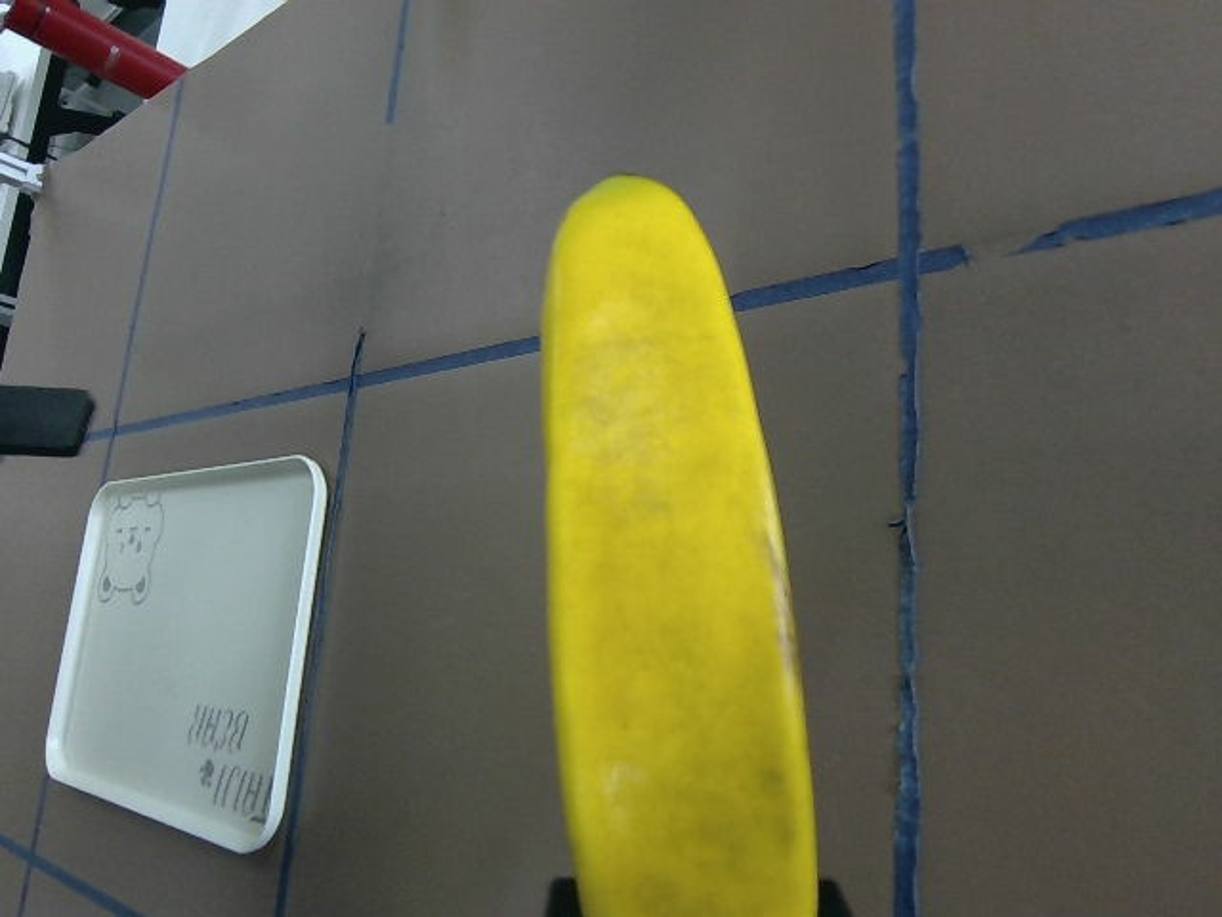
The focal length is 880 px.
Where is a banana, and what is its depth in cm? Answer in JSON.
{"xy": [676, 682], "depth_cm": 11.5}
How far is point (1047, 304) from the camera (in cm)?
34.1
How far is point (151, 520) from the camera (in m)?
0.780
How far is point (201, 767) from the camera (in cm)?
64.2
